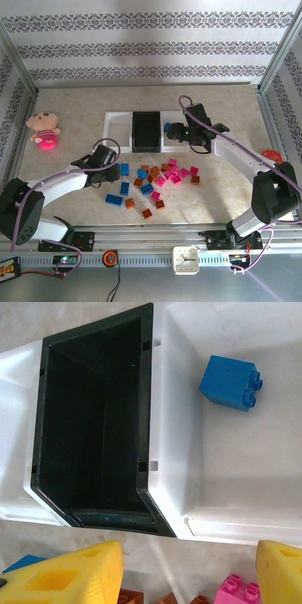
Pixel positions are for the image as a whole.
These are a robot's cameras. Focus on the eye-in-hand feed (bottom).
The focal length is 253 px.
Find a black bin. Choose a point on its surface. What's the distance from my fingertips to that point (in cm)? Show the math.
Where the fingertips would meet: at (190, 553), depth ≈ 9.3 cm
Black bin: at (92, 424), depth ≈ 27.3 cm
Forward = object depth − fingertip depth = 27.3 − 9.3 = 18.0 cm
Right of the fingertips ≈ -10.5 cm
Down from the fingertips ≈ -7.2 cm
Total distance = √(forward² + right² + down²) = √(18.0² + (-10.5)² + (-7.2)²) = 22.0 cm
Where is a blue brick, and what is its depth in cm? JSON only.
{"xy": [229, 383], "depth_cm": 20.1}
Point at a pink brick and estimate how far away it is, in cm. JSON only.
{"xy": [243, 593], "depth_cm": 19.4}
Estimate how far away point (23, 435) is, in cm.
32.4
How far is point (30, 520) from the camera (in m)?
0.28
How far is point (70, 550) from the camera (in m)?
0.29
